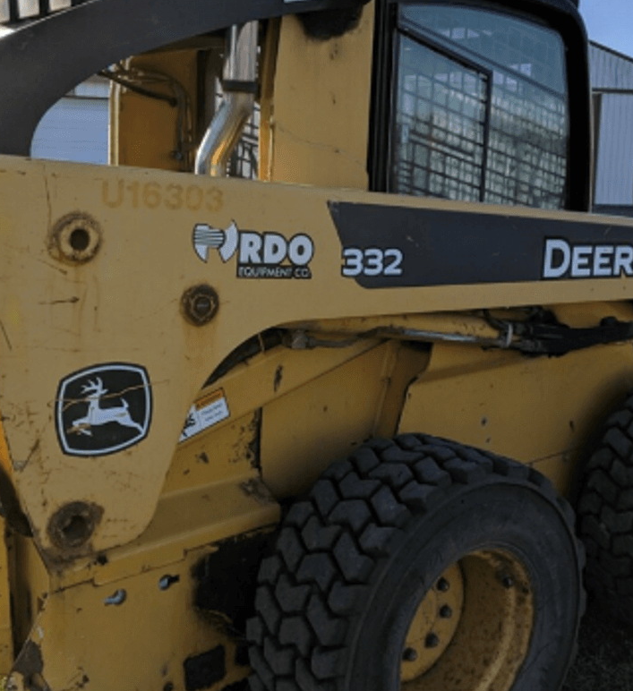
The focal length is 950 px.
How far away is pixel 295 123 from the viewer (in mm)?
2410

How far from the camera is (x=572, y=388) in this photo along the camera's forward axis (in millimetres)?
3308

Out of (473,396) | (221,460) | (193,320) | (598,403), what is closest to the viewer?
(193,320)

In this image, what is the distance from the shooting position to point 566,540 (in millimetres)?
2605

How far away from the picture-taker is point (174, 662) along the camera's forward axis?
229cm

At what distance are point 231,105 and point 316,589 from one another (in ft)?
3.73

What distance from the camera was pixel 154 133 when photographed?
3419 mm

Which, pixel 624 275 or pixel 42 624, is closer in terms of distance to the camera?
pixel 42 624

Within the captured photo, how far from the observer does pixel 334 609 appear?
2.12 m

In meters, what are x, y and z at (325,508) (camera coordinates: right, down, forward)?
(0.02, 0.39, 2.29)

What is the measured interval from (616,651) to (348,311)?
1804 millimetres

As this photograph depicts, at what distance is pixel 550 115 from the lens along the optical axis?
3280 mm

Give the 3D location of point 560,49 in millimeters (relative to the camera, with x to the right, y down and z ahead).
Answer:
(843, -1025, 3264)

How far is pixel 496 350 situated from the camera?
2893mm

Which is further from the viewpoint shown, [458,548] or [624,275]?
[624,275]

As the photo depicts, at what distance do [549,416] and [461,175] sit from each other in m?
0.90

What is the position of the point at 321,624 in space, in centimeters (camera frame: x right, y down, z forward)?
(1, 62, 213)

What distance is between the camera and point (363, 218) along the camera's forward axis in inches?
89.1

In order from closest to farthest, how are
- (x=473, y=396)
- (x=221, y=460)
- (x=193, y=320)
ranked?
1. (x=193, y=320)
2. (x=221, y=460)
3. (x=473, y=396)

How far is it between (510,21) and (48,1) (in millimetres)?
1455

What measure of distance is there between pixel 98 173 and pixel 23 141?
8.1 inches

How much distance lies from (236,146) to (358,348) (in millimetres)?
616

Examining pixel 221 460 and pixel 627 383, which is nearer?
pixel 221 460
